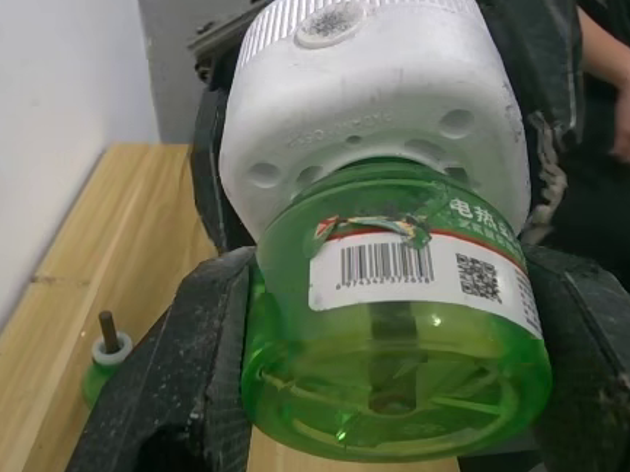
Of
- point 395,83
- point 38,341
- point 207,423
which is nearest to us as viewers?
point 207,423

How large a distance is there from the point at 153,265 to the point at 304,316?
1.333 ft

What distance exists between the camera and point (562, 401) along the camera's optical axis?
0.073 metres

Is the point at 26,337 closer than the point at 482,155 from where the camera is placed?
No

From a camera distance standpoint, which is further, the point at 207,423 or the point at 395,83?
the point at 395,83

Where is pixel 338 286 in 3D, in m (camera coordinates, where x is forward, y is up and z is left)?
(0.067, -0.006, -0.003)

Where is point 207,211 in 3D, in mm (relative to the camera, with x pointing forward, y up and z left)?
(121, 5, 22)

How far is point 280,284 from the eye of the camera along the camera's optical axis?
0.074 m

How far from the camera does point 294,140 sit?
3.44 inches

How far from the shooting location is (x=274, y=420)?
0.079 meters

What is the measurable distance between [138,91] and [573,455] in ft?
2.394

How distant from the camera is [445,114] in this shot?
0.286 ft

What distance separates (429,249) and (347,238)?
0.010 meters

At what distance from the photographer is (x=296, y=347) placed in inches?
2.63

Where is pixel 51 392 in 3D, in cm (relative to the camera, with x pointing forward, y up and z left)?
(35.7, -9.5, 16.0)

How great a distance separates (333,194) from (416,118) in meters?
0.018

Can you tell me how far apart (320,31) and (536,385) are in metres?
0.062

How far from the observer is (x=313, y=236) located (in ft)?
0.244

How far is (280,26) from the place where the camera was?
0.101m

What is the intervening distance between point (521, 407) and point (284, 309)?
0.033 meters

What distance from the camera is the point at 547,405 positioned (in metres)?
0.078

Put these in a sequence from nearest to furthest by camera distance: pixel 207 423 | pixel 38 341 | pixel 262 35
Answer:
pixel 207 423 → pixel 262 35 → pixel 38 341

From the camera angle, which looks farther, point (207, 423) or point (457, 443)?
point (457, 443)
